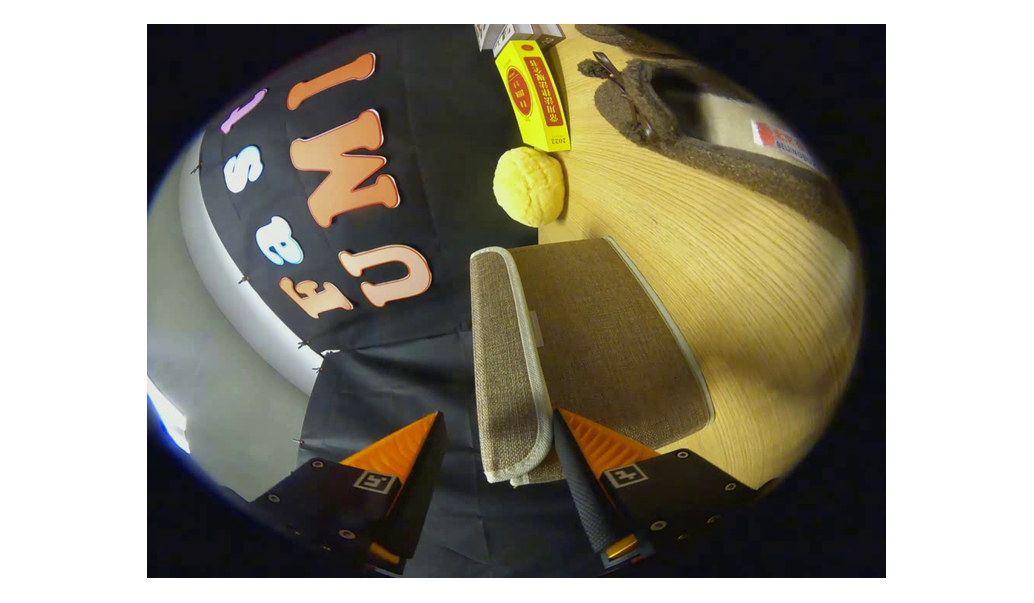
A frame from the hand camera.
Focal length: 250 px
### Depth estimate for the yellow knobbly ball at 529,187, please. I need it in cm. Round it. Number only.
37

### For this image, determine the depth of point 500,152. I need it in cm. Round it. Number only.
55

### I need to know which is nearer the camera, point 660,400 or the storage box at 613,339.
point 660,400

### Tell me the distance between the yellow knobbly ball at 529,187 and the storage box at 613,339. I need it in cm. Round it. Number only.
30

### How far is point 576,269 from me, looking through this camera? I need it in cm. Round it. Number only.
27

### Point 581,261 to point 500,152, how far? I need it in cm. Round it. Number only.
49

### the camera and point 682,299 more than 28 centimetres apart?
no

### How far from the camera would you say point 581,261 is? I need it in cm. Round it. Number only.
28

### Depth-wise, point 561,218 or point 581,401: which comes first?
point 581,401

